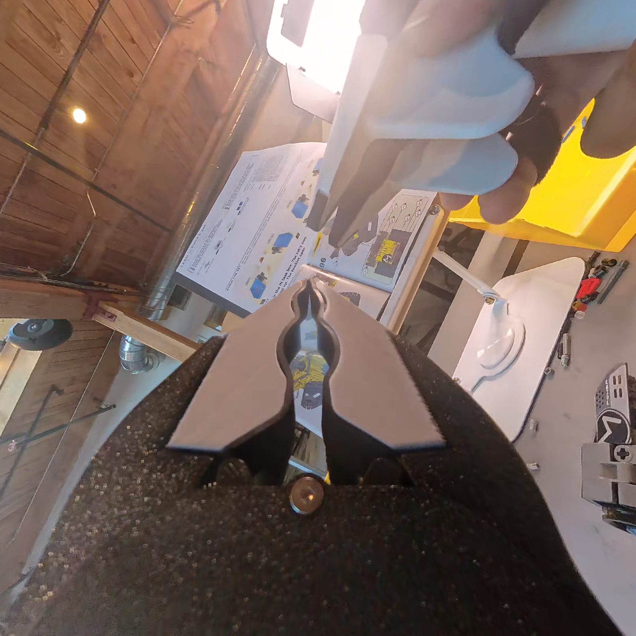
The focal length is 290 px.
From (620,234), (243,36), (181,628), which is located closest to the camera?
(181,628)

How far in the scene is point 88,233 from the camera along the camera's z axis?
266.3cm

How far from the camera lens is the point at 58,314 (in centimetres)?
230.9

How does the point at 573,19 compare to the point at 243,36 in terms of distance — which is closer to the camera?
the point at 573,19

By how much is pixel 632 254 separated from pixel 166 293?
3.49m

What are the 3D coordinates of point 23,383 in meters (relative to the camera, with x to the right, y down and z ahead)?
(-2.754, 0.600, 2.692)

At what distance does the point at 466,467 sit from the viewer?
6.2cm

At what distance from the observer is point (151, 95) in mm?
2673

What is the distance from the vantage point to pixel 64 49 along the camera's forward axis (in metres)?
2.01

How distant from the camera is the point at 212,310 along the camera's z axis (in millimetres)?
4071

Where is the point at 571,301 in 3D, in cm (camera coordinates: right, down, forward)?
(26.0, -1.8, 29.9)

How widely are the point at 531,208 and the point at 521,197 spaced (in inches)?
16.92

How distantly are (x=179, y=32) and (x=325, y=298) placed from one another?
12.896 feet

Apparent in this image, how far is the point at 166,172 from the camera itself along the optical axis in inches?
132.50

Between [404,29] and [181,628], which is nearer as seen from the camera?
[181,628]

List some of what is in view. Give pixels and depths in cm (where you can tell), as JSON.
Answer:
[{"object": "instruction booklet", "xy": [392, 243], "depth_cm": 33.4}, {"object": "yellow bin", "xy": [586, 198]}, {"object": "white sheet", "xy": [242, 221], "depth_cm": 48.5}]

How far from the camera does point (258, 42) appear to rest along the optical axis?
3502mm

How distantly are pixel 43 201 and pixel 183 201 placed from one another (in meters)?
1.67
